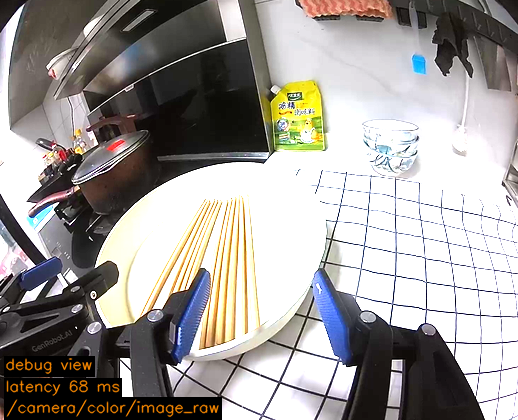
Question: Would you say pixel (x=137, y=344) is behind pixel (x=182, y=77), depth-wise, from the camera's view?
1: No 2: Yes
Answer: 1: No

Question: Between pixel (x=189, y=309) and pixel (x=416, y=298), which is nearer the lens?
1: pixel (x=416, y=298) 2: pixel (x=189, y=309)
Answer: 2: pixel (x=189, y=309)

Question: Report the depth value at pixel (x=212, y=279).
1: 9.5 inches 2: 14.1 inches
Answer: 1: 9.5 inches

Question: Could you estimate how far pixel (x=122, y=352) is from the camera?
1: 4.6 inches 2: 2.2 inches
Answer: 2: 2.2 inches

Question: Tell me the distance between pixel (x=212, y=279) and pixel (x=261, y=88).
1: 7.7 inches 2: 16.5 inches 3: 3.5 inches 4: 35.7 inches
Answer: 2: 16.5 inches

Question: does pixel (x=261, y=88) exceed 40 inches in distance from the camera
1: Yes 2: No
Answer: 2: No

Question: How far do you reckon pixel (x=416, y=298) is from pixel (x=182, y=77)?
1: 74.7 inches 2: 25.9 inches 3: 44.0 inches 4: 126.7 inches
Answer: 2: 25.9 inches

